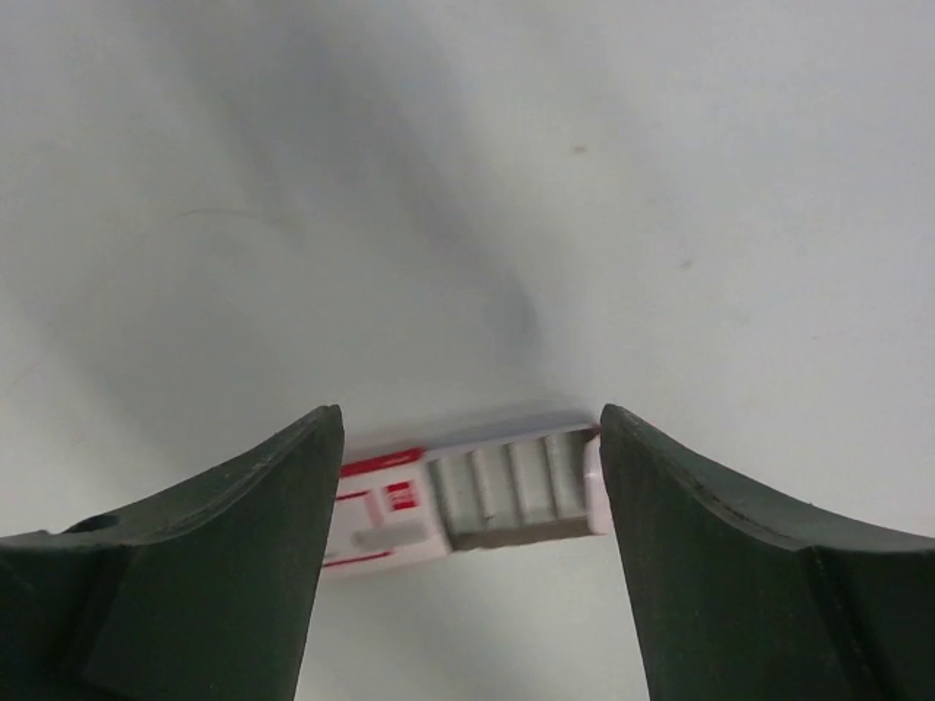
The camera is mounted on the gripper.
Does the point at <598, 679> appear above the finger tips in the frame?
no
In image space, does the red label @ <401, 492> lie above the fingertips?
no
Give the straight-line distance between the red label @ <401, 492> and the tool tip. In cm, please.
6.6
